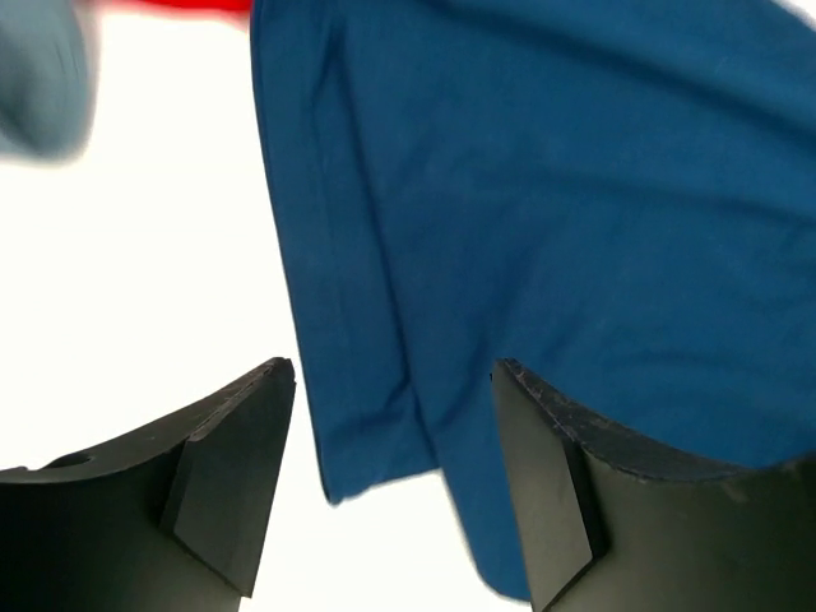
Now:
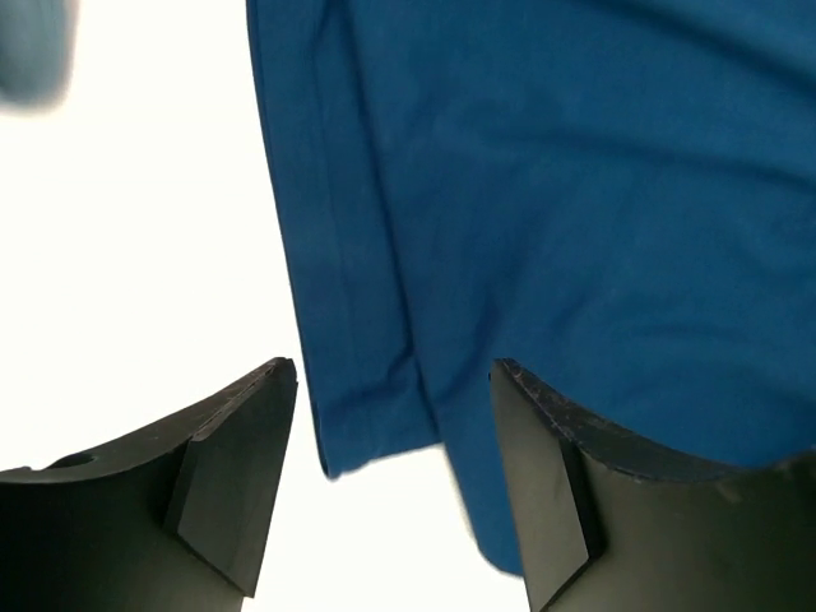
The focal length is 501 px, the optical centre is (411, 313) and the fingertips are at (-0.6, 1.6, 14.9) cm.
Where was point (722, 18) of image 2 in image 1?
[694, 67]
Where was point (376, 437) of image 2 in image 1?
[376, 463]
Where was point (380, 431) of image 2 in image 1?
[380, 457]
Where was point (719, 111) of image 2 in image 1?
[697, 150]
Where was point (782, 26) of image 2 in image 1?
[752, 72]
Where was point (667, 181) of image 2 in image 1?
[650, 216]
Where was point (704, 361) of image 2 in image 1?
[696, 388]
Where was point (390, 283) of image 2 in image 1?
[387, 316]
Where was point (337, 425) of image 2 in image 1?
[338, 452]
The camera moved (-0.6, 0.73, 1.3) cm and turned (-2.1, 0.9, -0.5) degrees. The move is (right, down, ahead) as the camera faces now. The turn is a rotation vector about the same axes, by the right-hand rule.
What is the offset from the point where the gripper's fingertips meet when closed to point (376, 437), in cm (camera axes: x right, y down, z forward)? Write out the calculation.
Same point in image 1: (376, 463)
Lens distortion: small
Corrected for the turn = (376, 463) rotated by (2.1, -0.9, 0.5) degrees = (367, 443)
Parallax in x = 367 - 376 = -9 px, too small to triangulate
Depth ≈ 26.4 cm
Right of the camera = (x - centre x) * depth / focal length = (376 - 411) * 26.4 / 501 = -1.8 cm
Down from the camera = (y - centre y) * depth / focal length = (437 - 313) * 26.4 / 501 = 6.5 cm
Offset = (right, down, depth) - fingertips = (-1.8, 6.5, 26.4) - (-0.6, 1.6, 14.9) = (-1.2, 4.9, 11.5) cm
Would the fingertips close on that exact spot? no
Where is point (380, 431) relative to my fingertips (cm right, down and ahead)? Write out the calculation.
Same point in image 1: (380, 457)
Lens distortion: small
Corrected for the turn = (380, 457) rotated by (2.1, -0.9, 0.5) degrees = (371, 437)
Parallax in x = 371 - 380 = -9 px, too small to triangulate
Depth ≈ 26.4 cm
Right of the camera = (x - centre x) * depth / focal length = (380 - 411) * 26.4 / 501 = -1.6 cm
Down from the camera = (y - centre y) * depth / focal length = (431 - 313) * 26.4 / 501 = 6.2 cm
Offset = (right, down, depth) - fingertips = (-1.6, 6.2, 26.4) - (-0.6, 1.6, 14.9) = (-1.0, 4.6, 11.5) cm
Would the fingertips close on that exact spot? no
